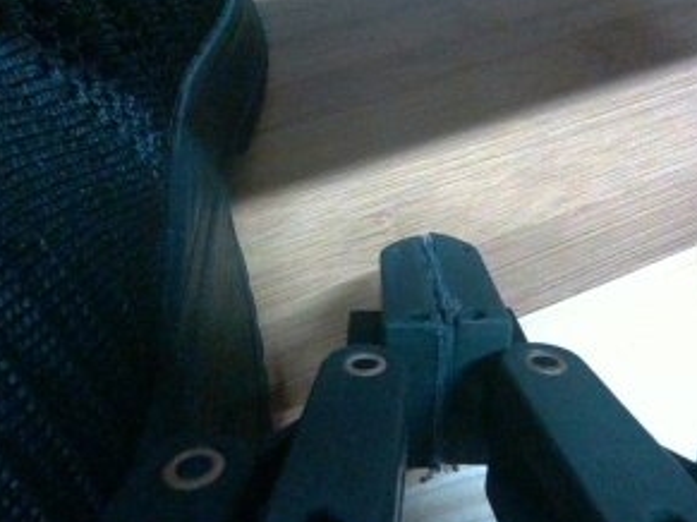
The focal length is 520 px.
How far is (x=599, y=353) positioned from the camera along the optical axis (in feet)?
0.359

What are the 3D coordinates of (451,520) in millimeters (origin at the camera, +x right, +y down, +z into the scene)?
(19, 49, 96)

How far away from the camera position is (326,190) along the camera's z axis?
0.141 m

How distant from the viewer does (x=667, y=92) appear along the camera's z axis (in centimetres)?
15.2

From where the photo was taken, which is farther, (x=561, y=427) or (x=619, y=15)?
(x=619, y=15)

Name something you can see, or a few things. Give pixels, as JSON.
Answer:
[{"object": "dark shoe", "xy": [25, 255]}]

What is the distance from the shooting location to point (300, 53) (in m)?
0.177

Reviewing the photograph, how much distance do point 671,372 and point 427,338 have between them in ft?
0.225

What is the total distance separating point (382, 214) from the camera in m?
0.134

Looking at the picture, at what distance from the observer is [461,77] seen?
0.162 meters

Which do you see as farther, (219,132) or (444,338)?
(219,132)

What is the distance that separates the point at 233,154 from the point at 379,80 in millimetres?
54

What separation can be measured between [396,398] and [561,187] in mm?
94

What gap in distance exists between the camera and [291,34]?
0.600 ft

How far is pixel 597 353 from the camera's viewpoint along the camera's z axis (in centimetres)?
11.1

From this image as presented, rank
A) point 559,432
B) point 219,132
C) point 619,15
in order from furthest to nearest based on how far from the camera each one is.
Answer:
point 619,15 > point 219,132 > point 559,432

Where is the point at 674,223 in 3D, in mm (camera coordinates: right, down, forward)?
(81, -9, 125)

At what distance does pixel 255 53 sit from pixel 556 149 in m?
0.094
